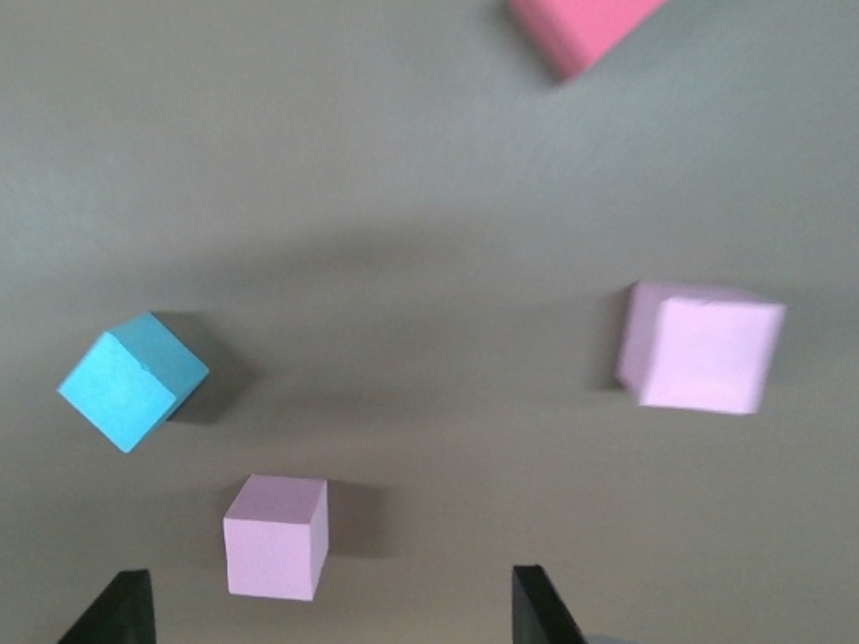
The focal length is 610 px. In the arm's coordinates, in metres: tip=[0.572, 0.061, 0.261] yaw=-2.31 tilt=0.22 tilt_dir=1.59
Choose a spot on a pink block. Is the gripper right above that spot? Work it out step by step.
Pink block: at (577, 14)
Spot straight below the gripper: (416, 340)
Offset right in the picture ≈ 0.081 m
Offset up in the picture ≈ 0.180 m
Picture right, in the arm's axes = (cos(yaw), sin(yaw)) = (cos(-2.31), sin(-2.31)) = (-0.674, -0.739)
Picture up, in the arm's axes = (-sin(yaw), cos(yaw)) = (0.739, -0.674)
Move = offset right * picture right + offset up * picture up = 0.081 * (-0.674, -0.739) + 0.180 * (0.739, -0.674) = (0.078, -0.181) m
New position = tip + move = (0.572, 0.061) + (0.078, -0.181) = (0.650, -0.120) m
Length of the move = sqrt(0.078^2 + (-0.181)^2) = 0.197 m
Lined up (within 0.02 m)? 0.197 >= 0.02, so no
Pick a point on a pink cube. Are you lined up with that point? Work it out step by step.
Pink cube: at (698, 343)
Spot straight below the gripper: (416, 340)
Offset right in the picture ≈ 0.157 m
Offset up in the picture ≈ 0.018 m
Picture right, in the arm's axes = (cos(yaw), sin(yaw)) = (cos(-2.31), sin(-2.31)) = (-0.674, -0.739)
Picture up, in the arm's axes = (-sin(yaw), cos(yaw)) = (0.739, -0.674)
Move = offset right * picture right + offset up * picture up = 0.157 * (-0.674, -0.739) + 0.018 * (0.739, -0.674) = (-0.093, -0.128) m
New position = tip + move = (0.572, 0.061) + (-0.093, -0.128) = (0.479, -0.067) m
Length of the move = sqrt((-0.093)^2 + (-0.128)^2) = 0.158 m
Lined up (within 0.02 m)? 0.158 >= 0.02, so no
